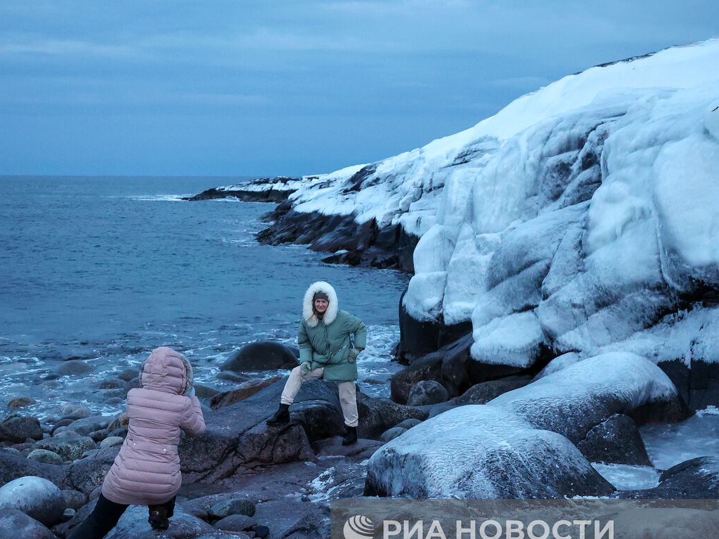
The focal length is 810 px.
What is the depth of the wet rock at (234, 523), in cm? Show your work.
Edge pixels: (215, 521), (254, 524)
True size: about 30.0 cm
Size in pixels = sqrt((254 - 215)^2 + (524 - 521)^2) = 39 px
Depth = focal length * true size / size in pixels = 810 * 30.0 / 39 = 623.1 cm
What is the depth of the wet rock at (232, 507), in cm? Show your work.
Edge pixels: (209, 510), (255, 506)
True size: about 37.2 cm
Size in pixels = sqrt((255 - 209)^2 + (510 - 506)^2) = 46 px
Depth = focal length * true size / size in pixels = 810 * 37.2 / 46 = 655.0 cm
